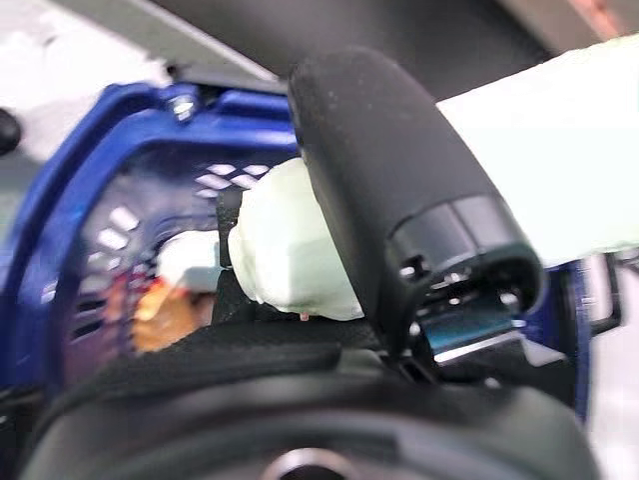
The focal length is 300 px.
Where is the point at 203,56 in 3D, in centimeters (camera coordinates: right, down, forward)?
(-19.1, -30.7, 52.2)

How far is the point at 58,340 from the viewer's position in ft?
0.525

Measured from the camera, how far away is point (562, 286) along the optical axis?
1.029 ft

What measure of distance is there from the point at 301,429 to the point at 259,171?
0.735ft

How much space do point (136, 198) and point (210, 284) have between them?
0.149 m

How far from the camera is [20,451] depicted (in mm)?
126

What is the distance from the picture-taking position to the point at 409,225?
0.054 meters

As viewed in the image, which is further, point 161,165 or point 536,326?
point 536,326

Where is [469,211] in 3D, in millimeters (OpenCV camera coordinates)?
(27, -4, 53)

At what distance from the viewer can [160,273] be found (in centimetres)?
34.0

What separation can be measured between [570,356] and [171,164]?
15.85 inches

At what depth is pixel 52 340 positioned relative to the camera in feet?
0.507

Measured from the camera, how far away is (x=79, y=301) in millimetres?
183

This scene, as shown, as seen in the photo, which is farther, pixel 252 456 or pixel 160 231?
pixel 160 231

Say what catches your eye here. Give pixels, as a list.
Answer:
- pale cabbage stem (291, 251)

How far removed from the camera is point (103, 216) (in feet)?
0.624

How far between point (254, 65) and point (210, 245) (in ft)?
1.194

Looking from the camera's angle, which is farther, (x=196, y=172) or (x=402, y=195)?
(x=196, y=172)
